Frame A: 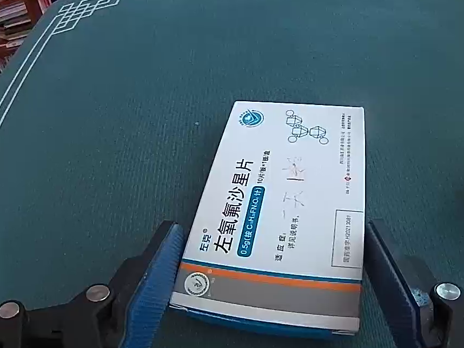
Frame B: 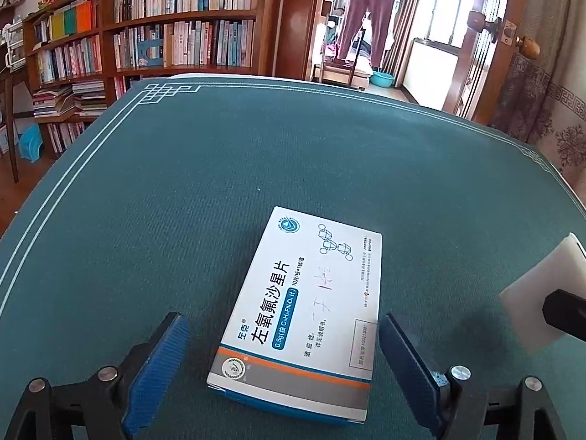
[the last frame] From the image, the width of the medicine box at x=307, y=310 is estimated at 0.06 m.
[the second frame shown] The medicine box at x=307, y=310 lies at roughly 0.12 m from the camera.
